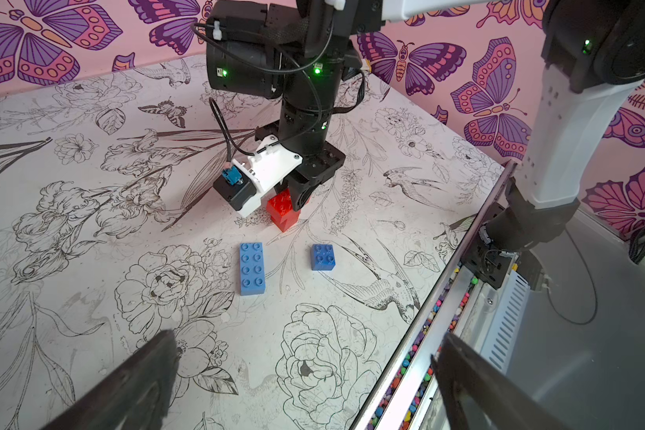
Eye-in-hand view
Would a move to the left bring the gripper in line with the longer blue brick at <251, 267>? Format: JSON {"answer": true}
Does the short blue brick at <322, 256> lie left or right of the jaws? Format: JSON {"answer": "right"}
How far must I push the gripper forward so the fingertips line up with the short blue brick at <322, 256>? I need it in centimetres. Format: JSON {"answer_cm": 24.5}
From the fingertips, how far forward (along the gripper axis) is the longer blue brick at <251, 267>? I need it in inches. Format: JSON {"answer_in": 8.5}
